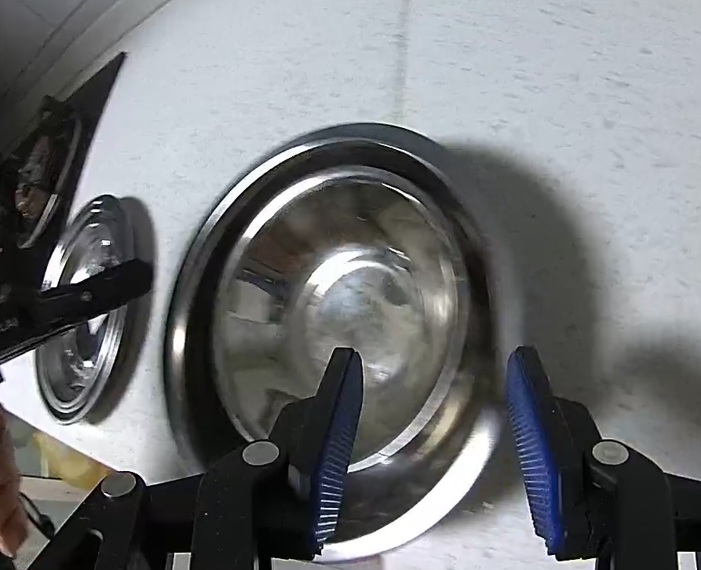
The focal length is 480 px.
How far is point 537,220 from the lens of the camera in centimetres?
19.8

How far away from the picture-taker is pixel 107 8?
1.816ft

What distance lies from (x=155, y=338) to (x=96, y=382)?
0.060 m

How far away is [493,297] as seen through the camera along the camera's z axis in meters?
0.154

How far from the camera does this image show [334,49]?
11.94 inches

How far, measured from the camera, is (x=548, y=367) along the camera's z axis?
181 millimetres

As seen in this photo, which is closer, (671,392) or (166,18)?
(671,392)

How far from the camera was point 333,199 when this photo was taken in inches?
8.49

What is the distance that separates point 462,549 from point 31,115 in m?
1.052

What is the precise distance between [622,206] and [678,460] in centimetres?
10.8

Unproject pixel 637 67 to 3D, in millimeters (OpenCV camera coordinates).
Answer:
(135, -103, 184)

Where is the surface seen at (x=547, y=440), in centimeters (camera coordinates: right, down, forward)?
(3.6, 3.0, 8.2)

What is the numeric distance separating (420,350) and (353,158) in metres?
0.087

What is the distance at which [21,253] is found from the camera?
0.574 meters

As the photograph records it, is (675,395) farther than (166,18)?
No

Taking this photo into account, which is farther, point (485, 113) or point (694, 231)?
point (485, 113)

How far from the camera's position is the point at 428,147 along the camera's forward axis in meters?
0.184

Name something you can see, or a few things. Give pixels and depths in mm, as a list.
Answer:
- larger steel bowl [192, 291]: 233 mm
- small steel bowl [345, 330]: 229 mm
